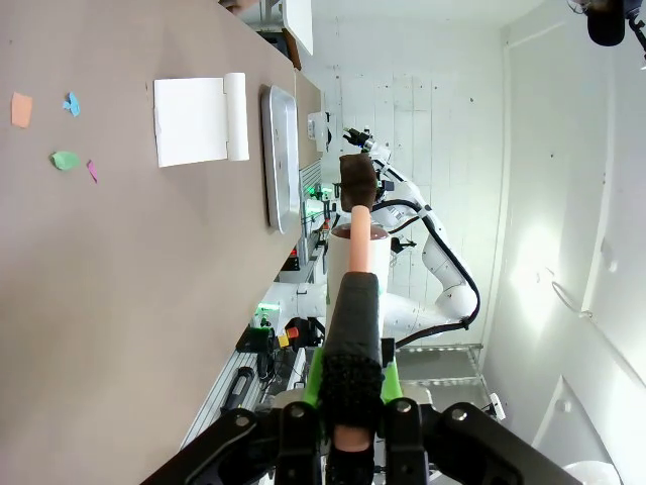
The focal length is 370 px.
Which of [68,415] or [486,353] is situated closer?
[68,415]

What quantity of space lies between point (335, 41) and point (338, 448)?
13.373ft

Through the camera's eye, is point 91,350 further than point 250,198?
No

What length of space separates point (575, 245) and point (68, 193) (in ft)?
9.729

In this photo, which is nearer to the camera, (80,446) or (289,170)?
(80,446)

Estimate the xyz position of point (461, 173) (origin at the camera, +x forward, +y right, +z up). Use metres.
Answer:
(3.754, 1.514, 0.815)

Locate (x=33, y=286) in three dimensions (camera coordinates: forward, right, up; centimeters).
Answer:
(20.8, -21.2, -2.8)

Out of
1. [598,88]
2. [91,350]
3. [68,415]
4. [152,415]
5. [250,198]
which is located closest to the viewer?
[68,415]

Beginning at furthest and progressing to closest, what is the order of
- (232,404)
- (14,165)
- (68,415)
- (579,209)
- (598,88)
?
(579,209), (598,88), (232,404), (68,415), (14,165)

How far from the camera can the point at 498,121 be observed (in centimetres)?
349.4

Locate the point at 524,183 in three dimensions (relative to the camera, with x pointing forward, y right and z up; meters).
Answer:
(3.217, 1.992, 0.639)

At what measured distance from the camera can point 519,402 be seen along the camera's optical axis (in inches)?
123.64

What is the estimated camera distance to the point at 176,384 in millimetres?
417

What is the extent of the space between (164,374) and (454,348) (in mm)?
4818

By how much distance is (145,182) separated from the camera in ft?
1.189

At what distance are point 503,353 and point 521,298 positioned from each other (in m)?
0.799

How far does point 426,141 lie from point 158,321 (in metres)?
3.777

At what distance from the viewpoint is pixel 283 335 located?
1.283 m

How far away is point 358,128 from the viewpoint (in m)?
3.776

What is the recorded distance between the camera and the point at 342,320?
0.460ft

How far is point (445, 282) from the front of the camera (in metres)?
1.182

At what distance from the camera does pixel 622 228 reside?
5.761ft

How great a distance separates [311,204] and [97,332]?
204.8cm
